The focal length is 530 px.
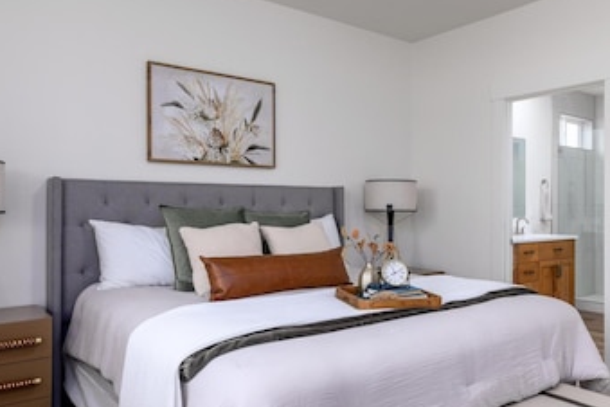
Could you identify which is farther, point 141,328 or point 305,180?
point 305,180

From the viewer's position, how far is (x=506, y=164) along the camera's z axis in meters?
4.06

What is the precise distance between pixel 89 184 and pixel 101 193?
0.09m

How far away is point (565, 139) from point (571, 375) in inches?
170

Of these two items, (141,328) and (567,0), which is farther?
(567,0)

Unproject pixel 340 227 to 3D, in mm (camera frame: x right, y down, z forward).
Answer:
(290, 187, 4105)

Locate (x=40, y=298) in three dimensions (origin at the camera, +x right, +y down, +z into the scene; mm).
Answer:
(-1469, 527, 3080)

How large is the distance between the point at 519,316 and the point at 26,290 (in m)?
2.58

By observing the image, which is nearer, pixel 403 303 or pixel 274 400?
pixel 274 400

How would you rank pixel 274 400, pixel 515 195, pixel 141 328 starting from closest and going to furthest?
pixel 274 400 → pixel 141 328 → pixel 515 195

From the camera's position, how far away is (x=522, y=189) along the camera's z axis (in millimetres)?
5625

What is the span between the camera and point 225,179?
3.78m

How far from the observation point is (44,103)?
3086mm

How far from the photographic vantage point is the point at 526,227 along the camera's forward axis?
5.58m

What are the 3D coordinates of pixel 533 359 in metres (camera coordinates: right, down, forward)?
(0.98, 0.66, 2.22)

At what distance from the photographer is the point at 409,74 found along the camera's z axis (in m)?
4.88

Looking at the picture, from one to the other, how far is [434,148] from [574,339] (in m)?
2.45

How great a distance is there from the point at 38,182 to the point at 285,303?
5.51 ft

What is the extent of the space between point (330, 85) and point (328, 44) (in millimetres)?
336

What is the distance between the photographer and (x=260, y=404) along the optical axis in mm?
1503

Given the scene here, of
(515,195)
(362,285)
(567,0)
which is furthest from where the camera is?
(515,195)

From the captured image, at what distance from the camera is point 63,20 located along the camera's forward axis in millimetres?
3153

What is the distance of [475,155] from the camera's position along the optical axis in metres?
4.24
